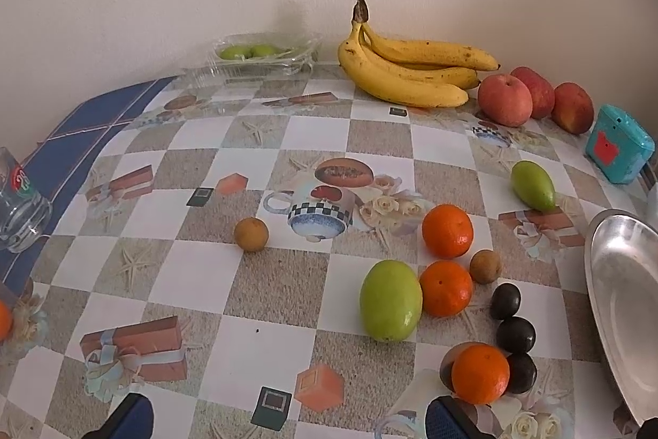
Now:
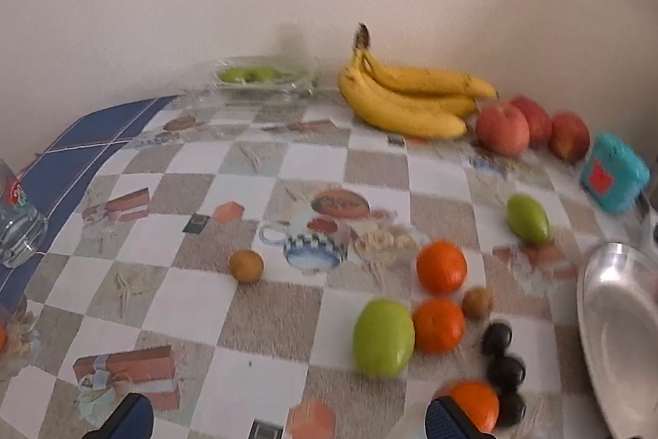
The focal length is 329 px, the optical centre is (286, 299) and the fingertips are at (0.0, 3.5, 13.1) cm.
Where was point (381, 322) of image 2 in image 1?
[388, 287]
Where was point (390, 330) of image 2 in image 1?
[397, 294]
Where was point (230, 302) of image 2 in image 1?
[236, 271]
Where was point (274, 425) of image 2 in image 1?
[282, 392]
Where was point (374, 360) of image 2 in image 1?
[382, 323]
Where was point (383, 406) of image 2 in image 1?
[392, 370]
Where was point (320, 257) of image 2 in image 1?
[325, 224]
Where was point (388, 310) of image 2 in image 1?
[394, 275]
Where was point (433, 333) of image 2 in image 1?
[440, 297]
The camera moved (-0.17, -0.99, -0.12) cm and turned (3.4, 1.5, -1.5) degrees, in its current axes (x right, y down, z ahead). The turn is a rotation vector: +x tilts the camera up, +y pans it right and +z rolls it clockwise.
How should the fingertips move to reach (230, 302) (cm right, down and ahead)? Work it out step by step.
Match in image 1: (236, 271)
Lens distortion: small
With the camera's turn undone = (236, 271) rotated by (-3.4, -1.5, 1.5) degrees = (228, 289)
Parallax in y = 289 - 302 = -13 px
Pixels from centre = 289 - 299 = -10 px
Depth = (focal length * move down - pixels from centre * move ahead) / parallax = (329 * (-0.99) - (-10) * (-0.12)) / (-13) = (-325.71 - 1.2) / (-13) = -326.91 / (-13) = 25.1 cm
Right of the camera = (x - centre x) * depth / focal length = (230 - 286) * 25.1 / 329 = -4.3 cm
Down from the camera = (y - centre y) * depth / focal length = (302 - 299) * 25.1 / 329 = 0.2 cm
From the fingertips = (right, down, depth) - fingertips = (-4.3, 0.2, 25.1) - (0.0, 3.5, 13.1) = (-4.3, -3.3, 12.0) cm
Between the fingers? no
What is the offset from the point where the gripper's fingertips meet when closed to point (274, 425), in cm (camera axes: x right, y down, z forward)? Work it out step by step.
Match in image 1: (282, 392)
Lens distortion: too large to triangulate
Depth by eye ~ 19.7 cm
Right of the camera ~ -0.8 cm
Down from the camera ~ 8.0 cm
From the fingertips = (right, down, depth) - fingertips = (-0.8, 8.0, 19.7) - (0.0, 3.5, 13.1) = (-0.8, 4.5, 6.6) cm
Between the fingers? no
